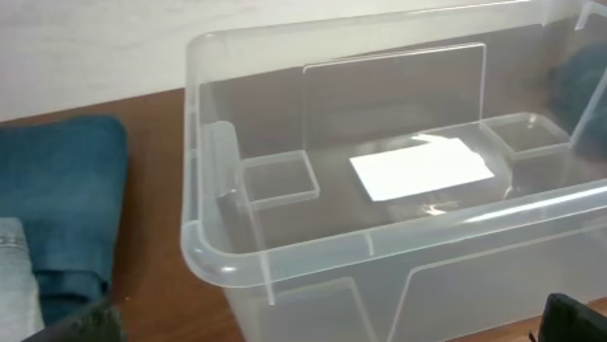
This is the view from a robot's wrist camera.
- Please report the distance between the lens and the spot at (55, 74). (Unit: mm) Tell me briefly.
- 560 mm.
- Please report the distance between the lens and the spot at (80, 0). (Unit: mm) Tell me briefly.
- 523 mm.
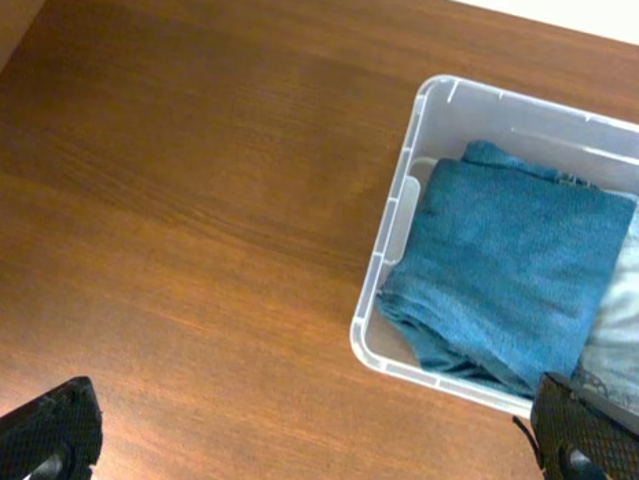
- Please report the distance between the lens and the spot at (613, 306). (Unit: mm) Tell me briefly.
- 434 mm.
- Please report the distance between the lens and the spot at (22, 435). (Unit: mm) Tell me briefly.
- 71 mm.
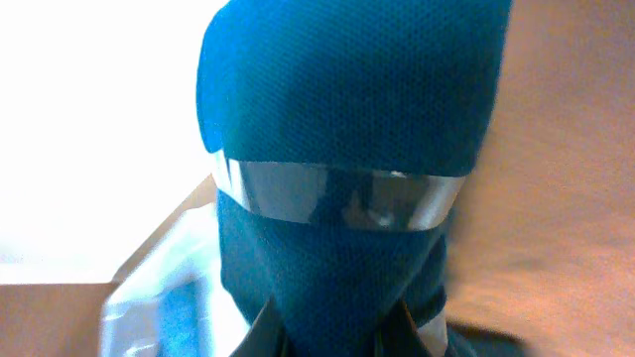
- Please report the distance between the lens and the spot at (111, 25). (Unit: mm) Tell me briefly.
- 430 mm.
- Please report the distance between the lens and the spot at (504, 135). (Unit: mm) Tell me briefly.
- 279 mm.
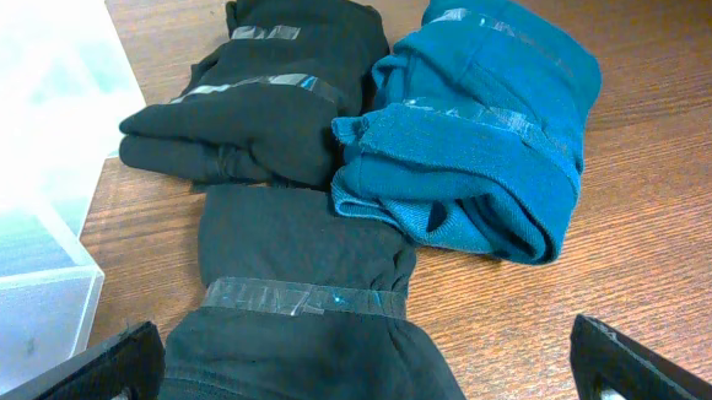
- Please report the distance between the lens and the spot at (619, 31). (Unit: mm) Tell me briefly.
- 390 mm.
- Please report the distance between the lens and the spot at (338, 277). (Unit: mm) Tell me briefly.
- 200 mm.
